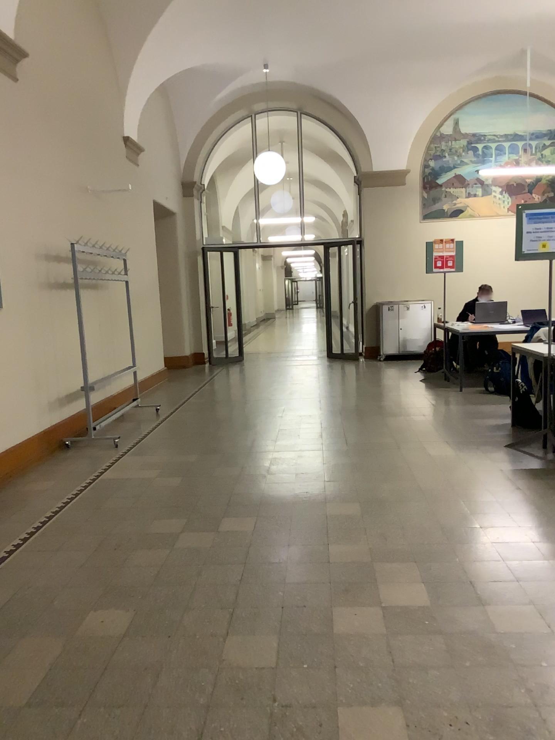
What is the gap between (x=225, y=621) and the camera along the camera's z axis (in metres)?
2.40

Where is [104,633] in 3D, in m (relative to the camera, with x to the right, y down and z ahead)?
(-0.66, 1.04, 2.35)

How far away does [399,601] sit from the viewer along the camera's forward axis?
2.49 meters

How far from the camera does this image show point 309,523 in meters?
3.37

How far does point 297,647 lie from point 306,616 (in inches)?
8.7

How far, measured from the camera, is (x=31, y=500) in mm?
3947

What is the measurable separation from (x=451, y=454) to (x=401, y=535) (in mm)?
1537

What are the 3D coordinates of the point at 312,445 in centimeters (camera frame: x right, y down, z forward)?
(29, 67, 492)

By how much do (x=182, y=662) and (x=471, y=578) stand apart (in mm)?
1287

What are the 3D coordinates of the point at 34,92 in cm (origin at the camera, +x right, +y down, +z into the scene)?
(-196, -218, 498)

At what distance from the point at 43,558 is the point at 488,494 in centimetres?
251

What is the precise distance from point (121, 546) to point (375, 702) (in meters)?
1.67

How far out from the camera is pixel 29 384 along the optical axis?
15.9 ft

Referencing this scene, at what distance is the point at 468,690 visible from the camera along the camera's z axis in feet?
6.35

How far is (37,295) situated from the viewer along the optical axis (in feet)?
16.3

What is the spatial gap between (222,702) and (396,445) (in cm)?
313

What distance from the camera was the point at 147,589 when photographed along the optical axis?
2.68 m

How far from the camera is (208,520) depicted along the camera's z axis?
136 inches
